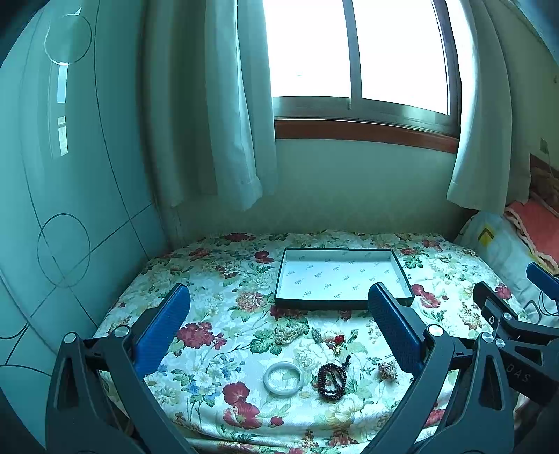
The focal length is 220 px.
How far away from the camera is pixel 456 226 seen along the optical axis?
80.8 centimetres

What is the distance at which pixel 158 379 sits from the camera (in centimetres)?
28.1

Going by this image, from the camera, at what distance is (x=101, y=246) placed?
19.42 inches

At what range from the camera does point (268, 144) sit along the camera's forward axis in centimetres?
66.0

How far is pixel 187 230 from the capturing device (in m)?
0.918

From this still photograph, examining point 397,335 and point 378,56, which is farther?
point 378,56

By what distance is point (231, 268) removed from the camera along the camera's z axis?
24.10 inches

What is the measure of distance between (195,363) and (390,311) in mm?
397

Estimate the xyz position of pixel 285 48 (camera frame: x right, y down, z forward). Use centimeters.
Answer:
(2.9, -73.7, 67.1)

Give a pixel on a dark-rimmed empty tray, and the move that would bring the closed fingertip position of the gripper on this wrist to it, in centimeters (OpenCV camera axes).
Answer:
[341, 278], offset (16.6, 10.6, 41.6)

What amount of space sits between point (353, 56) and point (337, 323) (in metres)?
0.937

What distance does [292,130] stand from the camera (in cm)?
71.1

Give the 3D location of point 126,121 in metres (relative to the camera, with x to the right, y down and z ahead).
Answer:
(-0.543, -0.372, 0.556)

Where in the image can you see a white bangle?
(283, 377)

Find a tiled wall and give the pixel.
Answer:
[63, 210]

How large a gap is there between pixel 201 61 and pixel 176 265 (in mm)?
668

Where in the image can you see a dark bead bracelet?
(332,381)

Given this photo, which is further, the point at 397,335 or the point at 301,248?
the point at 301,248

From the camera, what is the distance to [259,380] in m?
0.306

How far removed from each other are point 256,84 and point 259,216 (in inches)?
19.59

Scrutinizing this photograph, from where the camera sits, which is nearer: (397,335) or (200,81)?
(397,335)
